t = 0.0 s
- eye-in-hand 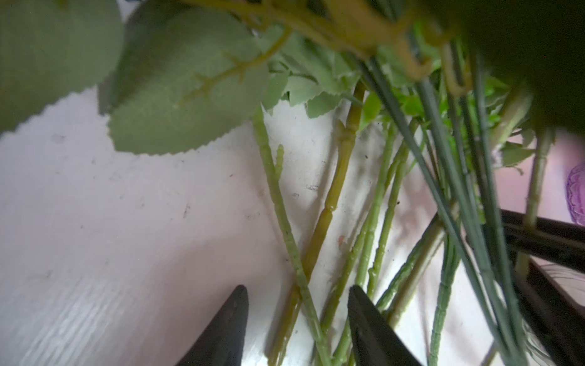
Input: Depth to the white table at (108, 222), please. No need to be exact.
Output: 3 in
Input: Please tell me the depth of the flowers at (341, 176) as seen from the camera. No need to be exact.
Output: 5 in
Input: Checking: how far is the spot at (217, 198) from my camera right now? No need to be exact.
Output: 4 in
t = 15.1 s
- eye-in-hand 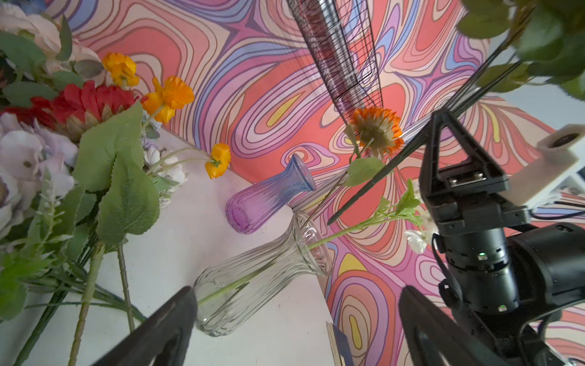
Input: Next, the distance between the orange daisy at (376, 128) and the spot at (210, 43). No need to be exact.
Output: 15 in
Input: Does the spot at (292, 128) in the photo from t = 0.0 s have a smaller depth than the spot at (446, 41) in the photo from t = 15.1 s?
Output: yes
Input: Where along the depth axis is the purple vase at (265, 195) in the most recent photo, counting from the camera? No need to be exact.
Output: 20 in
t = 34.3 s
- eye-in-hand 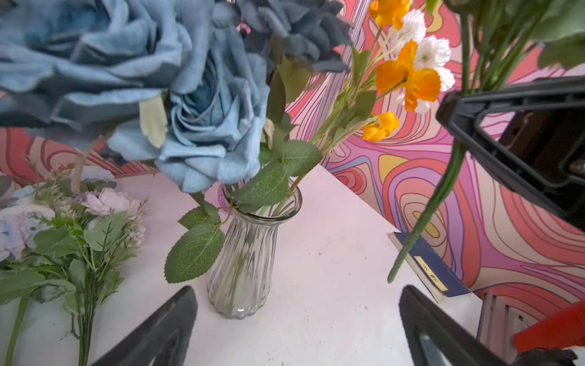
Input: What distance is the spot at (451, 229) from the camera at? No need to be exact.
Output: 24 in
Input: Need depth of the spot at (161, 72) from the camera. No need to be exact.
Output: 3 in
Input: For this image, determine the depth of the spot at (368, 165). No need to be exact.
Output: 30 in
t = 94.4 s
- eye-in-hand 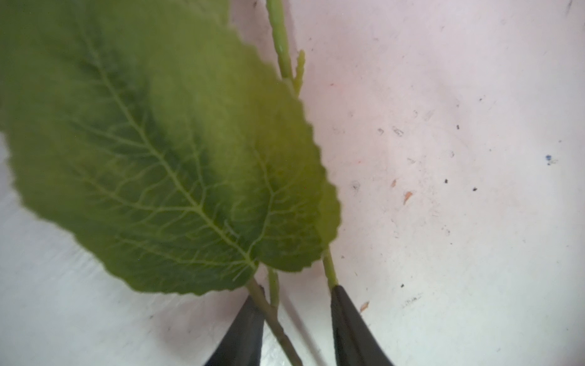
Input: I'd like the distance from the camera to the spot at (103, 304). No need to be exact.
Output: 3 in
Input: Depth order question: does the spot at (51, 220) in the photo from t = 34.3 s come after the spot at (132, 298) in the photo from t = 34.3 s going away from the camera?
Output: no
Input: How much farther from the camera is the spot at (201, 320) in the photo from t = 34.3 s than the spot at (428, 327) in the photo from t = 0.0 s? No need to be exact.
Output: 7 in
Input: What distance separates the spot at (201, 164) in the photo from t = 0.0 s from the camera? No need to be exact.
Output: 4 in
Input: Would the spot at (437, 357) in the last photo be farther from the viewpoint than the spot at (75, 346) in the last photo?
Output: yes
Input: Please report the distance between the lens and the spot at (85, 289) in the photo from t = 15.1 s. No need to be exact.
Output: 8 in
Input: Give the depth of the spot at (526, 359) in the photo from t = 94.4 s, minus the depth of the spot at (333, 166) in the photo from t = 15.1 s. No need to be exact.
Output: -30 in
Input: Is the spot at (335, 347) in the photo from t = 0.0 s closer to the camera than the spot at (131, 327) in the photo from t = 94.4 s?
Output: no
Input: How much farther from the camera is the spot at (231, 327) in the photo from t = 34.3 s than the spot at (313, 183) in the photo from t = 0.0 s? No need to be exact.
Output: 8 in
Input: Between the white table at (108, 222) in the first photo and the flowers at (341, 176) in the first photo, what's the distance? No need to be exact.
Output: 4 in
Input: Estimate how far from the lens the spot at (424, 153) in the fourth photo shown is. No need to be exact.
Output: 5 in
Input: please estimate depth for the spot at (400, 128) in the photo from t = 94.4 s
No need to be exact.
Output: 5 in
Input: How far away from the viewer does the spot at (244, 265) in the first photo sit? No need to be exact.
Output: 4 in
